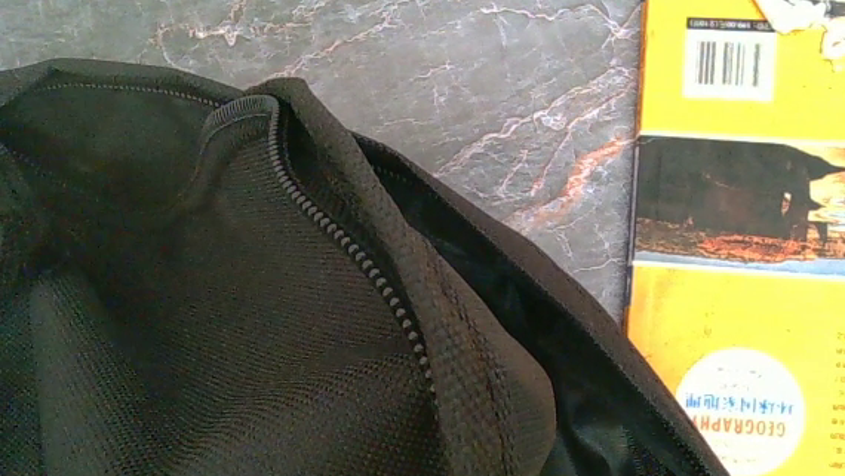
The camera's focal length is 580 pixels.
> I'm about to grab the white paper barcode label at x=730, y=52. How wide is it?
Maybe 0.036 m.
> depth from camera for the white paper barcode label at x=730, y=52
0.242 m or so.
